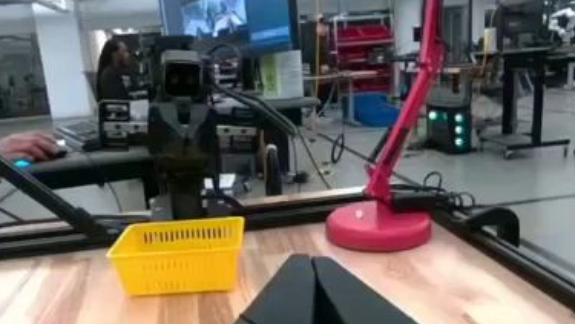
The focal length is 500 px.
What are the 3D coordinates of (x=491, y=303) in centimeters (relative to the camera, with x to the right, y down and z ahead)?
(20.8, 14.5, 50.7)

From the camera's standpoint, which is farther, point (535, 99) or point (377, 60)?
point (377, 60)

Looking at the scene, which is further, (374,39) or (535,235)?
(374,39)

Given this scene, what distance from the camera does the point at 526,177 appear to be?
4037 mm

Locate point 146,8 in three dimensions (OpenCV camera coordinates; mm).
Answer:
(-1413, -1525, 4976)

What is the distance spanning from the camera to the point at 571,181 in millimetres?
3817

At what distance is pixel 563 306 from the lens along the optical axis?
0.493m

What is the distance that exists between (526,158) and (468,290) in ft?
14.830

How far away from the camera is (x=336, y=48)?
530.5 cm

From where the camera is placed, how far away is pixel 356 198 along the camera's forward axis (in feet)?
2.762

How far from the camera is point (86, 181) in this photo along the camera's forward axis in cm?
113.4

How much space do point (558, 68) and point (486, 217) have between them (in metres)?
5.191

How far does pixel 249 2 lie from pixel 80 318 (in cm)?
82.8

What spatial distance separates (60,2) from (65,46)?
48.5 centimetres

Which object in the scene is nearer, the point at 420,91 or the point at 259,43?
the point at 420,91

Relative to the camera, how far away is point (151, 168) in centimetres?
118.3

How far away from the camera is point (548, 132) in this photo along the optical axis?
16.407ft

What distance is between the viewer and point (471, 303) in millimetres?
509

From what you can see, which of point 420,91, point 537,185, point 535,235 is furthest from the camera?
point 537,185

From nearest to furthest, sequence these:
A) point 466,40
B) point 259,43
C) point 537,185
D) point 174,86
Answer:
point 174,86
point 259,43
point 537,185
point 466,40

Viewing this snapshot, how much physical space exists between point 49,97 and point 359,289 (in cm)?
523.3

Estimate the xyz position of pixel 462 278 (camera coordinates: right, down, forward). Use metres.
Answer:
(0.198, 0.133, 0.566)

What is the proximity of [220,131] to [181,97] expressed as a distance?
61mm
